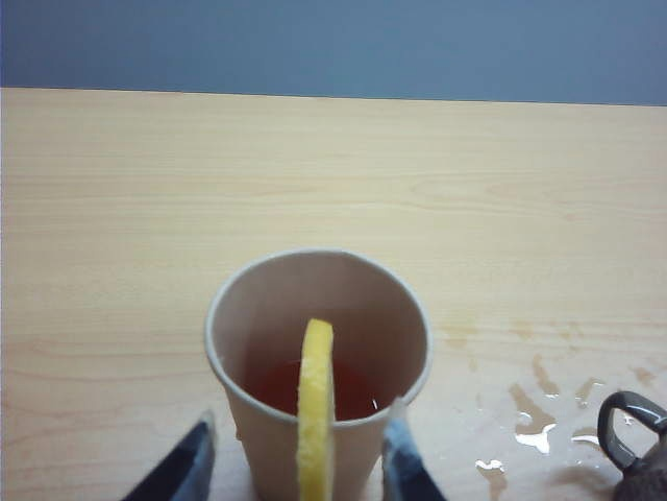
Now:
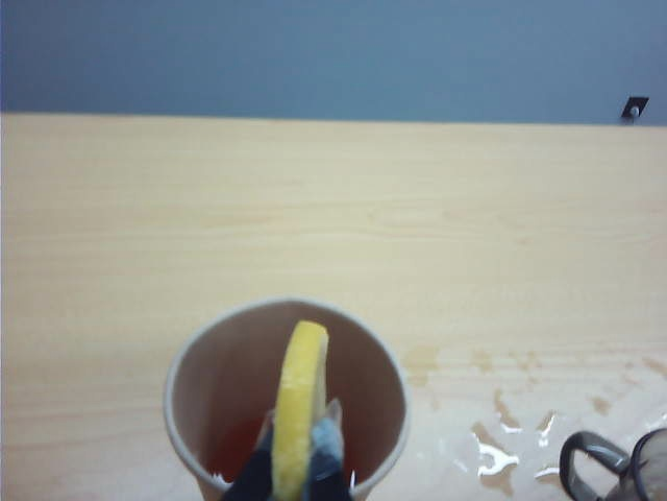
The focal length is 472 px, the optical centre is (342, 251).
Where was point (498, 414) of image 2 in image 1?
[537, 378]
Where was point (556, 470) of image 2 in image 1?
[594, 436]
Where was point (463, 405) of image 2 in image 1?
[501, 367]
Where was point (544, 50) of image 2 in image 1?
[600, 35]
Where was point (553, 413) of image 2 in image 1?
[594, 381]
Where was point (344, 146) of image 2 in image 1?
[389, 122]
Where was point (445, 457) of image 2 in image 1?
[481, 414]
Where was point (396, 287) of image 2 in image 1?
[437, 255]
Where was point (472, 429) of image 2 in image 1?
[509, 390]
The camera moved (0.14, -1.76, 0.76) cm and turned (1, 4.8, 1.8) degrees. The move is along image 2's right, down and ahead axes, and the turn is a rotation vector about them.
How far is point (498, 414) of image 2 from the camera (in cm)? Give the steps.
In image 1: (537, 378)
Lens distortion: small
With the camera's turn undone = (537, 378) rotated by (-1, -4.8, -1.8) degrees = (497, 377)
Disparity in y = 377 − 414 = -37 px
Pixels from centre = 377 − 251 = 126 px
Depth = (focal length × move down − pixels from centre × move ahead) ÷ disparity = (472 × (-1.76) − 126 × 0.76) ÷ (-37) = (-830.72 − 95.76) ÷ (-37) = -926.48 ÷ (-37) = 25.0 cm
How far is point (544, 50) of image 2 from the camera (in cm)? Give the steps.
In image 1: (600, 35)
Lens distortion: small
With the camera's turn undone = (600, 35) rotated by (-1, -4.8, -1.8) degrees = (543, 46)
Disparity in y = 46 − 50 = -4 px, too small to triangulate
Estimated depth ≈ 167.1 cm
